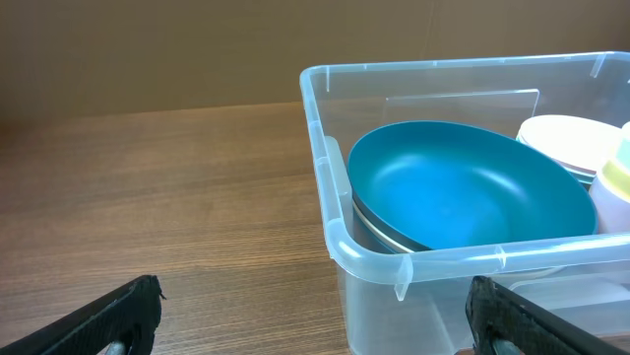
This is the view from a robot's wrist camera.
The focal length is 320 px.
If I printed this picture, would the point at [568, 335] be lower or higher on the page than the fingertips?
Lower.

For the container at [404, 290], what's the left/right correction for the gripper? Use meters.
Right 0.040 meters.

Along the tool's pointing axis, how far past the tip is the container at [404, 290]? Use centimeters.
3.6 centimeters.

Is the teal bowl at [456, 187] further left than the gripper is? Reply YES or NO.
NO.

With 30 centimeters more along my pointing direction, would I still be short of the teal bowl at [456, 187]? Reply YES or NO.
NO.

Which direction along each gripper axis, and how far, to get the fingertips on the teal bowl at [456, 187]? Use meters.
Right 0.150 meters, then down 0.087 meters, then forward 0.232 meters.

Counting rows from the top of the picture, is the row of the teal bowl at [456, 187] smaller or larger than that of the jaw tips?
Smaller.

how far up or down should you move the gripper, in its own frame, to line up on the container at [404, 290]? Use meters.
Down 0.035 meters.

